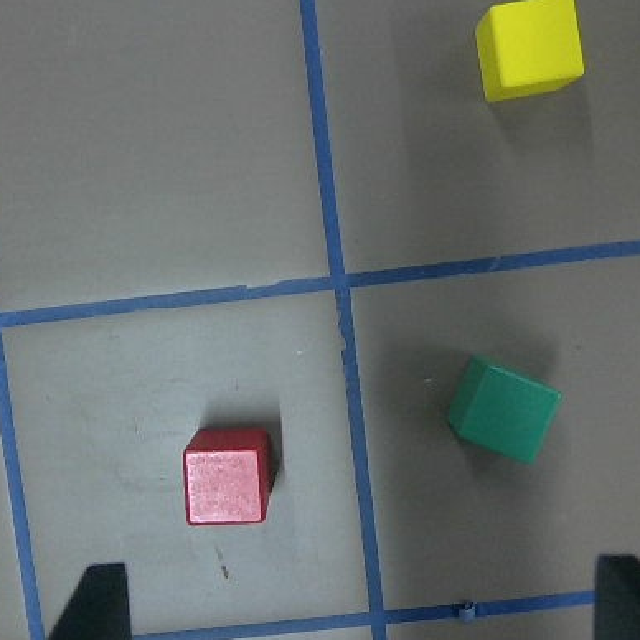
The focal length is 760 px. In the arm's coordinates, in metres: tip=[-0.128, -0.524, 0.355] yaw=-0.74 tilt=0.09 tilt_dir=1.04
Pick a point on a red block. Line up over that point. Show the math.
Red block: pixel (228, 472)
Where the gripper would land: (329, 371)
Offset right in the image: about -0.064 m
Offset up in the image: about -0.056 m
Image right, in the arm's axes = (cos(yaw), sin(yaw)) = (cos(-0.74), sin(-0.74)) = (0.738, -0.674)
Image up, in the arm's axes = (-sin(yaw), cos(yaw)) = (0.674, 0.738)
Move = offset right * image right + offset up * image up = -0.064 * (0.738, -0.674) + (-0.056) * (0.674, 0.738) = (-0.085, 0.002) m
New position = tip + move = (-0.128, -0.524) + (-0.085, 0.002) = (-0.213, -0.522) m
Length of the move = sqrt((-0.085)^2 + 0.002^2) = 0.085 m
Lined up to begin with (within 0.02 m)? 0.085 >= 0.02, so no
